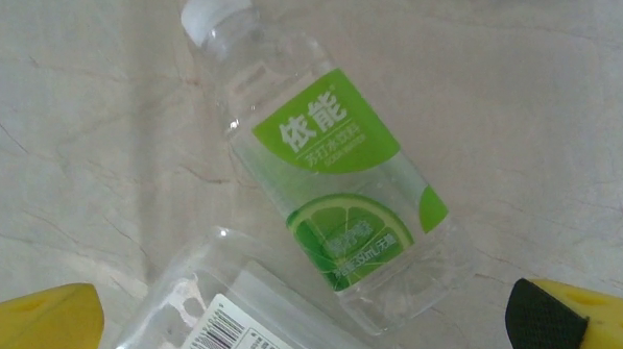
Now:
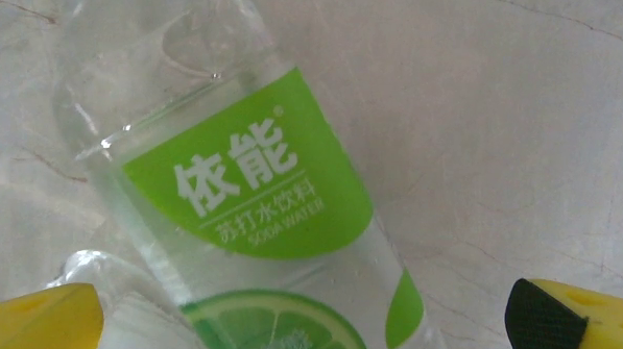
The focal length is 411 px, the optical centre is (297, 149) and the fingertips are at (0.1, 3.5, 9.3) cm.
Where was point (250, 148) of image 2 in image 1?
[319, 108]
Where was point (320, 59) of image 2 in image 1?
[362, 79]
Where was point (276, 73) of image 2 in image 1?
[328, 69]
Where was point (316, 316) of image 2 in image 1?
[372, 209]
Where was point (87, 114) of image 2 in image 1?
[230, 107]
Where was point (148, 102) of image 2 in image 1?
[262, 94]
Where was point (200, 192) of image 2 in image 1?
[294, 137]
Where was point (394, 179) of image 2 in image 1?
[429, 156]
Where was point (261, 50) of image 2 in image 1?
[319, 58]
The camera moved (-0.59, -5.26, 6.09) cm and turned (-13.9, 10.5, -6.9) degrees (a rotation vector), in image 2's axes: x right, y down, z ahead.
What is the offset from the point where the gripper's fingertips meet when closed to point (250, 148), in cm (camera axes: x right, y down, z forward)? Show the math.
Match in image 1: (319, 108)
Lens distortion: small
Corrected for the turn = (319, 108) rotated by (13.9, -10.5, 6.9) degrees = (254, 1)
Parallax in y = 1 - 148 = -147 px
Pixels from centre = 1 - 149 = -148 px
Depth = (focal length * move down - pixels from centre * move ahead) / parallax = (411 * (-5.26) - (-148) * 6.09) / (-147) = (-2161.86 - (-901.32)) / (-147) = -1260.54 / (-147) = 8.6 cm
Right of the camera = (x - centre x) * depth / focal length = (250 - 297) * 8.6 / 411 = -1.0 cm
Down from the camera = (y - centre y) * depth / focal length = (148 - 149) * 8.6 / 411 = 0.0 cm
From the fingertips = (right, down, depth) - fingertips = (-1.0, 0.0, 8.6) - (0.1, 3.5, 9.3) = (-1.1, -3.5, -0.7) cm
Between the fingers? no
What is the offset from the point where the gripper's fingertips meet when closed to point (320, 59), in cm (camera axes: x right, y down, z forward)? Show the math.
Match in image 1: (362, 79)
Lens distortion: small
Corrected for the turn = (362, 79) rotated by (13.9, -10.5, 6.9) degrees = (303, -24)
Parallax in y = -24 - 59 = -83 px
Pixels from centre = -24 - 149 = -173 px
Depth = (focal length * move down - pixels from centre * move ahead) / parallax = (411 * (-5.26) - (-173) * 6.09) / (-83) = (-2161.86 - (-1053.57)) / (-83) = -1108.29 / (-83) = 13.4 cm
Right of the camera = (x - centre x) * depth / focal length = (320 - 297) * 13.4 / 411 = 0.7 cm
Down from the camera = (y - centre y) * depth / focal length = (59 - 149) * 13.4 / 411 = -2.9 cm
From the fingertips = (right, down, depth) - fingertips = (0.7, -2.9, 13.4) - (0.1, 3.5, 9.3) = (0.6, -6.4, 4.1) cm
Between the fingers? no
